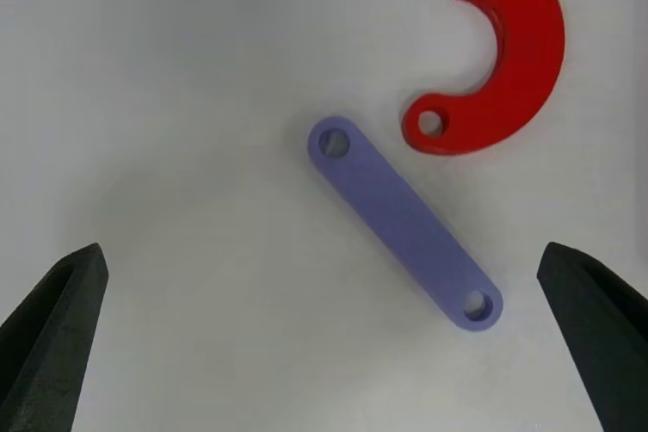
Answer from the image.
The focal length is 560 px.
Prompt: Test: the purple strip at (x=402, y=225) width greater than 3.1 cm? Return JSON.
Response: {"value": false}

